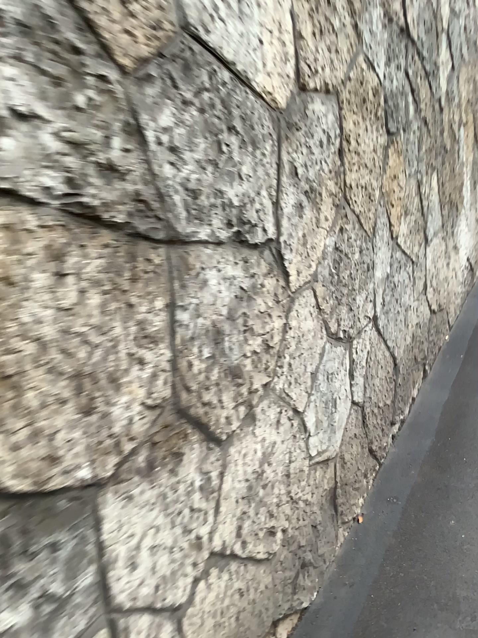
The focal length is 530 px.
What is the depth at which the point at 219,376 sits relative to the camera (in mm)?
1157

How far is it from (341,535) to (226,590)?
2.54 feet

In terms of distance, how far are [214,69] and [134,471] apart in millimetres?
809

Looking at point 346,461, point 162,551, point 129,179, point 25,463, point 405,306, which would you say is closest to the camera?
point 25,463

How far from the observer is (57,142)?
2.51 feet

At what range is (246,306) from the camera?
49.6 inches

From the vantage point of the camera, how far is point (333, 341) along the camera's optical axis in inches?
68.9

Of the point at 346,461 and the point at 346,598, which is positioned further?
the point at 346,461

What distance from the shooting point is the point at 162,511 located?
3.30ft

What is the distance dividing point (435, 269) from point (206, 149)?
2222 millimetres

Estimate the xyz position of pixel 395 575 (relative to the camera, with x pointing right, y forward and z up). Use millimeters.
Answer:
(510, 1709, -850)

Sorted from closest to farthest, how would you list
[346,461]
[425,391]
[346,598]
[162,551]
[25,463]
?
[25,463] < [162,551] < [346,598] < [346,461] < [425,391]

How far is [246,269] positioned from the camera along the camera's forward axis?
1257mm

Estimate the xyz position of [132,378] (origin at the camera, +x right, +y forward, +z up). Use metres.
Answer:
(-0.18, 0.92, -0.12)

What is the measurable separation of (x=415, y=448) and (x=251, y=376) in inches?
55.2

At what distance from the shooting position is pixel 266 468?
1.37 meters

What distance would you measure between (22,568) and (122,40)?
2.71 feet

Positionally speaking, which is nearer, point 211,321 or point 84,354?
point 84,354

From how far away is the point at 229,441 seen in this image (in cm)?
120

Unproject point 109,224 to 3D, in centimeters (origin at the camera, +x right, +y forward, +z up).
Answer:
(-21, 87, 14)

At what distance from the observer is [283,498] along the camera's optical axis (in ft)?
4.80

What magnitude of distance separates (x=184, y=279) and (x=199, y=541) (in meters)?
0.55

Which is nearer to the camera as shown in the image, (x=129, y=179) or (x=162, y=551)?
(x=129, y=179)
